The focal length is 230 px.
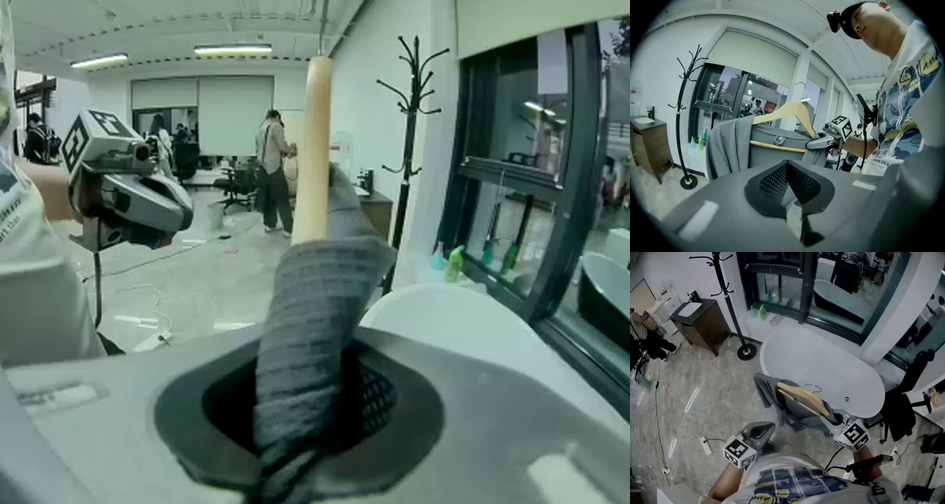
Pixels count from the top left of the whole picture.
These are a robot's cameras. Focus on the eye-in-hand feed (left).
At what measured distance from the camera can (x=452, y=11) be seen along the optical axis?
883 mm

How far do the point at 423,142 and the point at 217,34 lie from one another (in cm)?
366.3

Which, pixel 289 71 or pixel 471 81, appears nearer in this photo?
pixel 471 81

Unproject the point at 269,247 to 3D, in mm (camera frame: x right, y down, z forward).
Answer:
(-510, -44, 2610)

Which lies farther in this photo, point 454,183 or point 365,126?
point 365,126

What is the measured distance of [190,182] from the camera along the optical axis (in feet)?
15.52

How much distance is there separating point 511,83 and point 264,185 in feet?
7.32

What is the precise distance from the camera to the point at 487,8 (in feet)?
2.18

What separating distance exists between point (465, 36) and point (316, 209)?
5.663ft

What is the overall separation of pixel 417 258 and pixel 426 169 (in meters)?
0.63

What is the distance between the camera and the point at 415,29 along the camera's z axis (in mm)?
1104

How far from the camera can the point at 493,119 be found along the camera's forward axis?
102.7cm

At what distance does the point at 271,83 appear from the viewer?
403.4cm

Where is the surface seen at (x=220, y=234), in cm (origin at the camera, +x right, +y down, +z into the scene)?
(-118.3, -18.8, 284.5)

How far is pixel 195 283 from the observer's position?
1.92 metres

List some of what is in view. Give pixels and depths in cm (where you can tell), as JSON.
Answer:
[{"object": "cloth", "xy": [303, 316], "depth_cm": 6.7}, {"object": "hanger", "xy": [311, 138]}]

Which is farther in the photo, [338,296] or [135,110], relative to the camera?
[135,110]

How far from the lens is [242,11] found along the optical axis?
2091 mm
